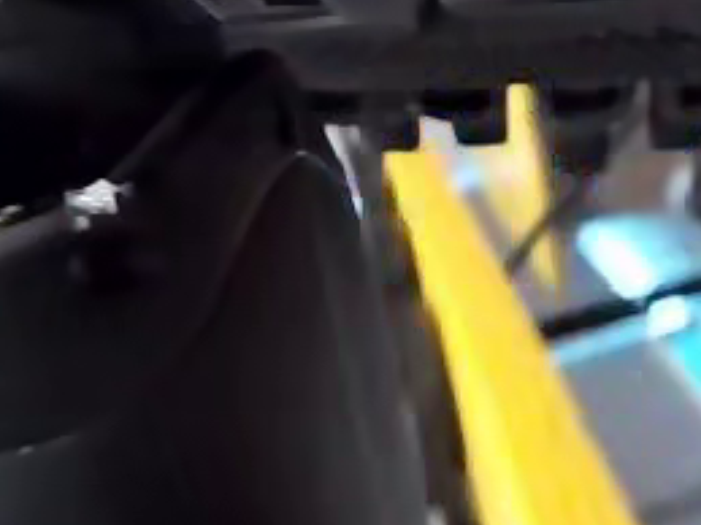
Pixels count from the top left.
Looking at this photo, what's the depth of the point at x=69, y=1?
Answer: ~0.066 metres
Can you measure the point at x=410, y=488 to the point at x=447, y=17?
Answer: ~0.048 metres
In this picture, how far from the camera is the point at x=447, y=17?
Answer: ~0.071 metres
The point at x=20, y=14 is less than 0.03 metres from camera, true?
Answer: no
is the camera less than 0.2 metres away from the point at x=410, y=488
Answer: yes
